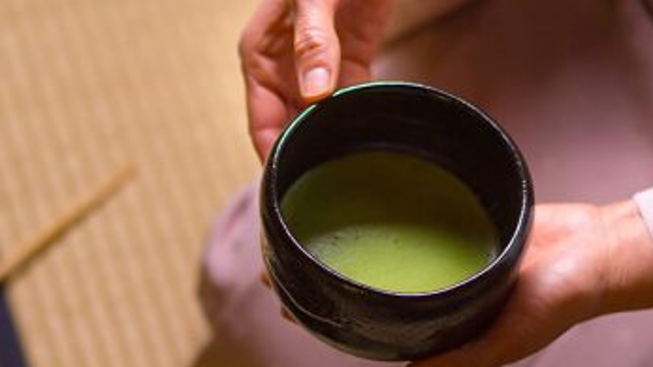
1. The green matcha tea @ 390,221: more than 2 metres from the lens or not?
no
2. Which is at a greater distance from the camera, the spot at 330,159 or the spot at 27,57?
the spot at 27,57
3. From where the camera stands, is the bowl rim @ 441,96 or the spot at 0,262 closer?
the bowl rim @ 441,96
